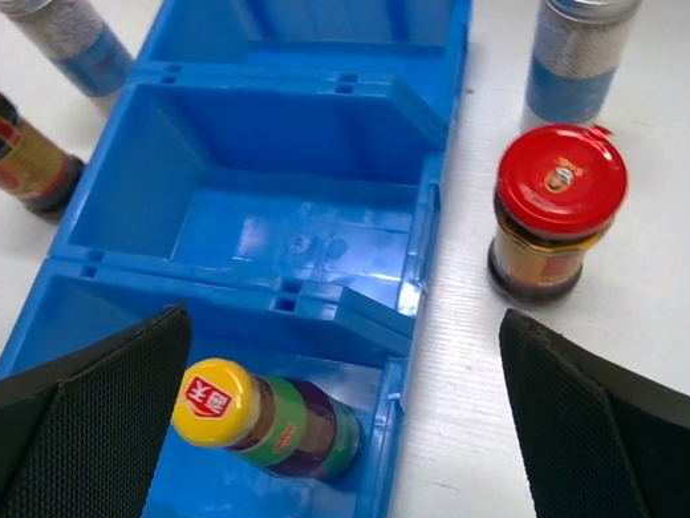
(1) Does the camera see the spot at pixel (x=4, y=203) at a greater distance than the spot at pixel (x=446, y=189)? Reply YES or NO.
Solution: YES.
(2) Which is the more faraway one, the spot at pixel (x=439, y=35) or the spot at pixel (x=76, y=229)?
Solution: The spot at pixel (x=439, y=35).
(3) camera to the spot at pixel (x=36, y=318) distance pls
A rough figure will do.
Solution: 33 cm.
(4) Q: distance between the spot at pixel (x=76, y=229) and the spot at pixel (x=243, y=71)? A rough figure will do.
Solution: 16 cm.
